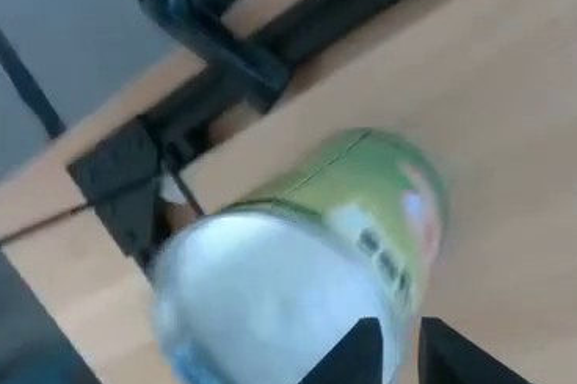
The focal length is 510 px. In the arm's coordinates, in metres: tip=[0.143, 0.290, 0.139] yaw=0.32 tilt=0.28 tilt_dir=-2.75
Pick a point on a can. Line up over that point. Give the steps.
Can: at (309, 259)
Going straight down, the gripper lands at: (446, 216)
Offset right in the picture ≈ -0.026 m
Offset up in the picture ≈ 0.010 m (as if seen from straight overhead; perspective puts the point's pixel below the landing spot)
Picture right, in the arm's axes = (cos(yaw), sin(yaw)) = (cos(0.32), sin(0.32)) = (0.949, 0.315)
Picture up, in the arm's axes = (-sin(yaw), cos(yaw)) = (-0.315, 0.949)
Move = offset right × picture right + offset up × picture up = -0.026 × (0.949, 0.315) + 0.010 × (-0.315, 0.949) = (-0.028, 0.001) m
Target = tip + move = (0.143, 0.290) + (-0.028, 0.001) = (0.115, 0.291) m
Length of the move = √((-0.028)² + 0.001²) = 0.028 m
Lined up before the move (within 0.02 m)? 0.028 ≥ 0.02, so no
